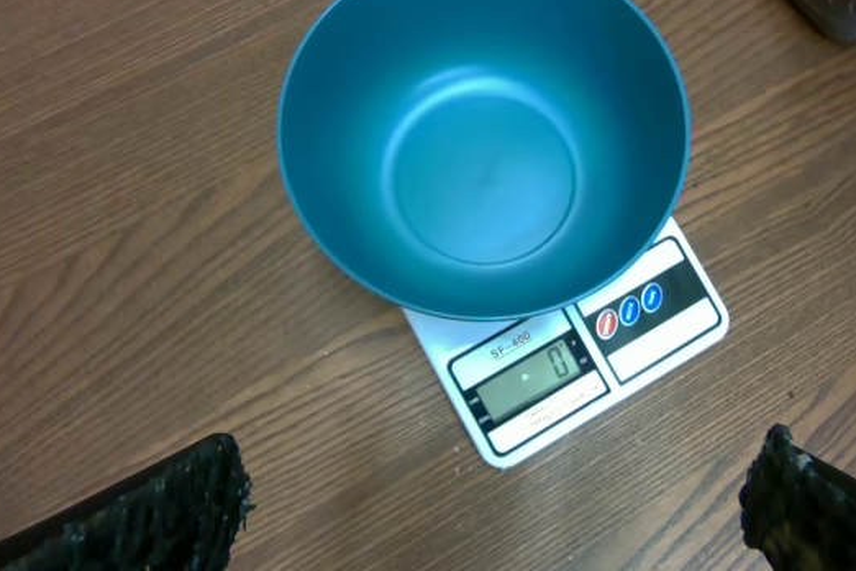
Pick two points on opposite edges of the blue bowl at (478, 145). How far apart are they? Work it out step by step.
True size ≈ 16.5 cm
Edges: (279, 150), (689, 150)
Size in pixels = 689 - 279 = 410 px
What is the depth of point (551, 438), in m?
0.272
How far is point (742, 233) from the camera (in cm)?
31.6
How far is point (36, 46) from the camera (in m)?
0.331
